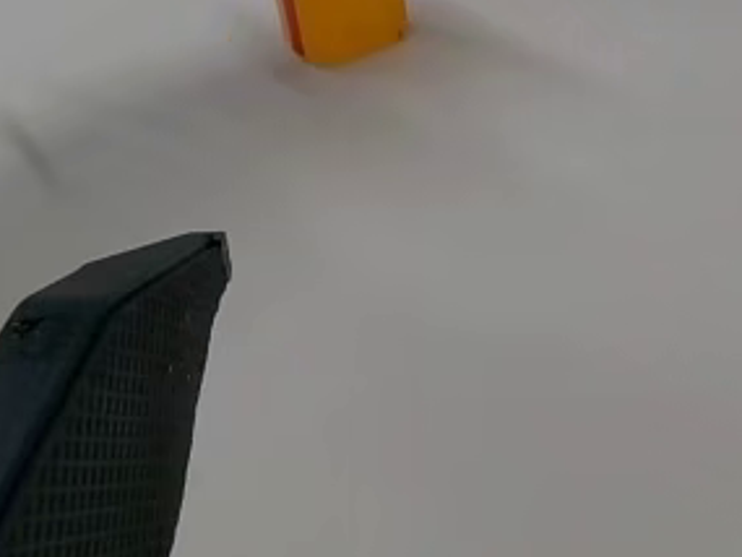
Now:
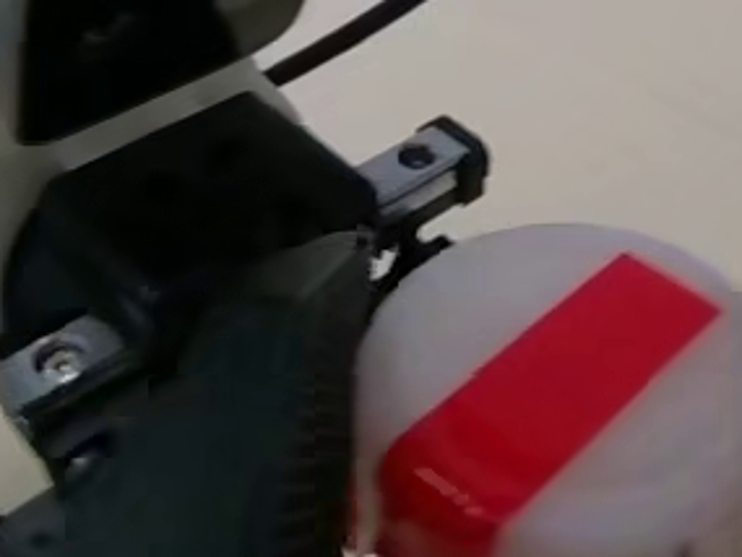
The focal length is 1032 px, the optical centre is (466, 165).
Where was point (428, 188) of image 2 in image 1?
moved
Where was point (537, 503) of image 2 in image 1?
moved
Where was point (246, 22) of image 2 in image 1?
moved
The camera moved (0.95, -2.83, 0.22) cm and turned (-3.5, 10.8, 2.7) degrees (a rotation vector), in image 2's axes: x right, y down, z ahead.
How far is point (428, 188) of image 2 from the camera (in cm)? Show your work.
Same point in image 1: it moved, so can't triangulate
Estimated depth ≈ 15.1 cm
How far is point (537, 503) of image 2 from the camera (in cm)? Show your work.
Same point in image 1: it moved, so can't triangulate
Estimated depth ≈ 8.4 cm
